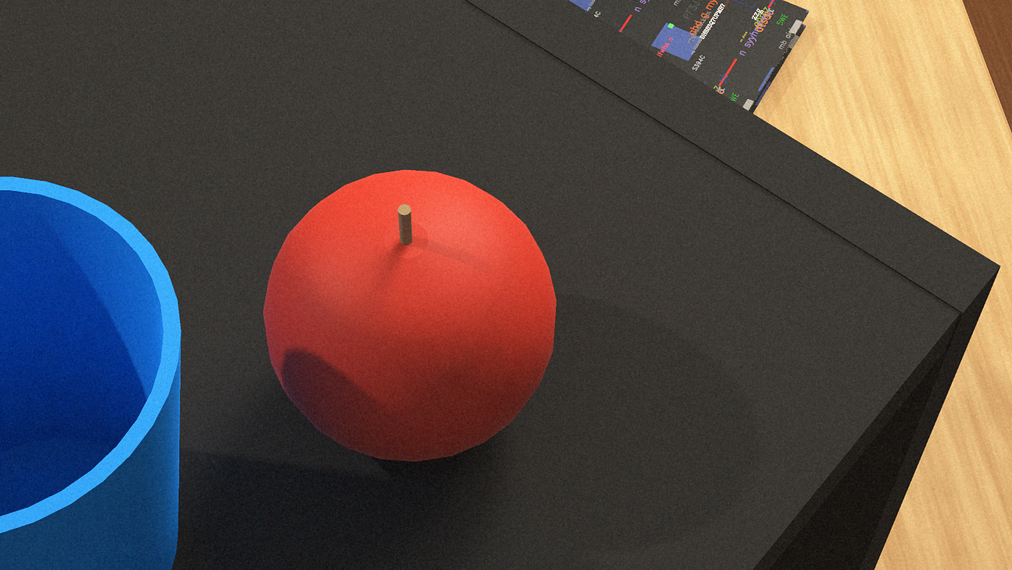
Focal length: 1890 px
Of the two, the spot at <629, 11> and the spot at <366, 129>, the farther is the spot at <629, 11>.
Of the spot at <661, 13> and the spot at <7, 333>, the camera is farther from the spot at <661, 13>.
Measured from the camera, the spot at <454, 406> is thirty-seven centimetres away.
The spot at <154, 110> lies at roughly forty-five centimetres from the camera.
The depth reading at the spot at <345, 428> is thirty-seven centimetres.
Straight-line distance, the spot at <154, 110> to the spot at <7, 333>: ten centimetres.
